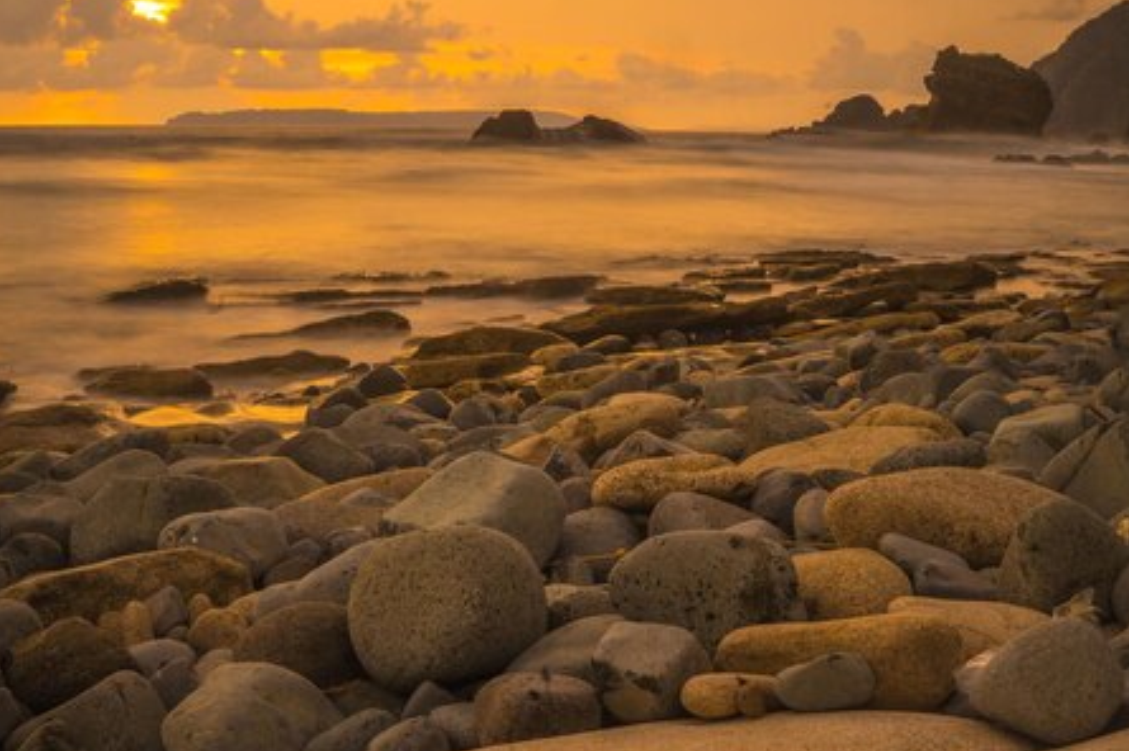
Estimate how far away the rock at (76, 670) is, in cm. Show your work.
Opposite edges: (9, 689), (115, 635)
True size ≈ 30.4 cm
Apparent size = √((115 - 9)² + (689 - 635)²) = 119 px
Focal length ≈ 1360 px
Depth = focal length · true size / apparent size = 1360 · 30.4 / 119 = 347.4 cm
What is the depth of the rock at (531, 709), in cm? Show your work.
Opposite edges: (473, 713), (598, 694)
True size ≈ 27.2 cm
Apparent size = √((598 - 473)² + (713 - 694)²) = 126 px
Depth = focal length · true size / apparent size = 1360 · 27.2 / 126 = 293.6 cm
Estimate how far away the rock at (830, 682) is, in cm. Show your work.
Opposite edges: (771, 688), (875, 678)
True size ≈ 22.1 cm
Apparent size = √((875 - 771)² + (688 - 678)²) = 104 px
Depth = focal length · true size / apparent size = 1360 · 22.1 / 104 = 289.0 cm
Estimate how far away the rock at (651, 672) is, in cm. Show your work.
Opposite edges: (592, 663), (710, 663)
True size ≈ 25.9 cm
Apparent size = 710 - 592 = 118 px
Depth = focal length · true size / apparent size = 1360 · 25.9 / 118 = 298.5 cm
